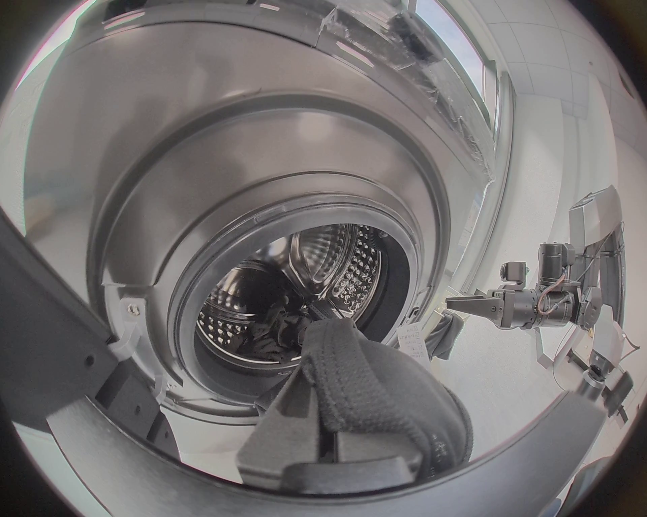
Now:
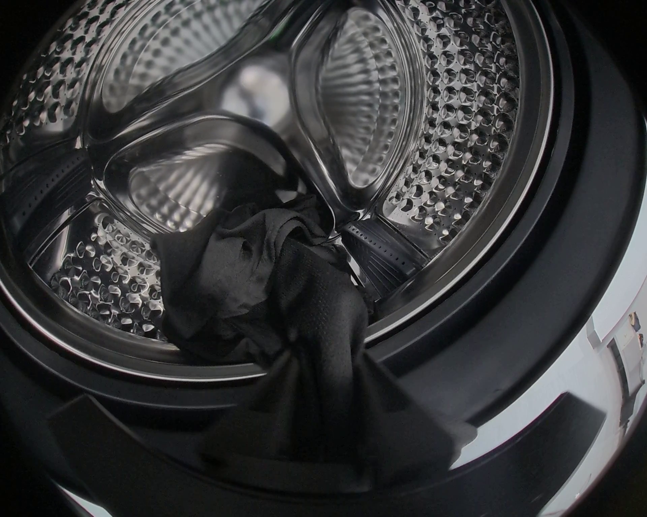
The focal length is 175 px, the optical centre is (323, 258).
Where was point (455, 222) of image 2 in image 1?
[362, 305]
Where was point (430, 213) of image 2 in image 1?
[352, 299]
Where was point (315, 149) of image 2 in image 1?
[295, 269]
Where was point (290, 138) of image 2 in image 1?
[282, 262]
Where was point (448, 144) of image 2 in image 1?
[362, 265]
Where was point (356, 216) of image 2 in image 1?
[315, 297]
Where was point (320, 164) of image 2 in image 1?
[297, 275]
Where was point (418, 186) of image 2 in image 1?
[347, 284]
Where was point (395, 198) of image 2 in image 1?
[336, 289]
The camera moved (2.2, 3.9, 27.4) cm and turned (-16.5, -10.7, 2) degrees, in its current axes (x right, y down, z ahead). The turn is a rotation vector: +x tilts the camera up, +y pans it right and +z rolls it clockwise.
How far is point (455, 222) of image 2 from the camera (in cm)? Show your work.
Match in image 1: (362, 305)
Lens distortion: too large to triangulate
Depth by eye: about 20.3 cm
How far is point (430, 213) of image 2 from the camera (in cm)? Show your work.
Match in image 1: (352, 299)
Lens distortion: too large to triangulate
Depth by eye: about 23.7 cm
